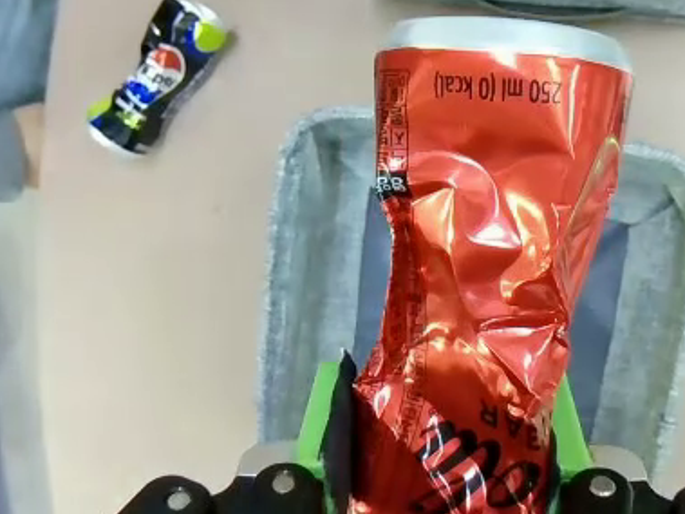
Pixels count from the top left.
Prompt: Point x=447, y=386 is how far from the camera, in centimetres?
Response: 12.3

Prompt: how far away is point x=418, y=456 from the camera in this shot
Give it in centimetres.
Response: 12.8

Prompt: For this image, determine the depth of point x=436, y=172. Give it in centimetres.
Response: 11.5

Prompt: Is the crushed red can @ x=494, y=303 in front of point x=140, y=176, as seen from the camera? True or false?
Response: true

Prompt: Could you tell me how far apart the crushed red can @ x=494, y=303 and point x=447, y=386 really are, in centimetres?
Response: 1.9

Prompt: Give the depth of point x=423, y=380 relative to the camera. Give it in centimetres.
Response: 12.6

